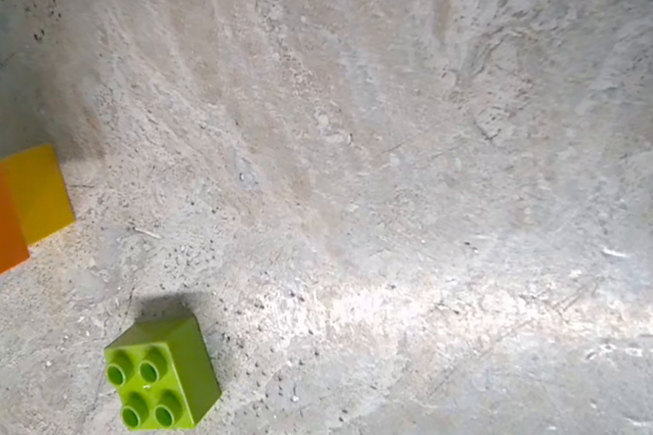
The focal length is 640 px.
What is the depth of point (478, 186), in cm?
18.1
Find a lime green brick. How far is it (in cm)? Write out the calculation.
Pixel: (163, 374)
Opposite edges: (117, 391), (209, 361)
Size in pixels = sqrt((209 - 117)**2 + (391 - 361)**2) = 97 px
Physical size ~ 3.6 cm
Distance = focal length * physical size / size in pixels = 640 * 3.6 / 97 = 23.8 cm
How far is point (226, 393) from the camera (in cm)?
24.4
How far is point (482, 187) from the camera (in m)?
0.181
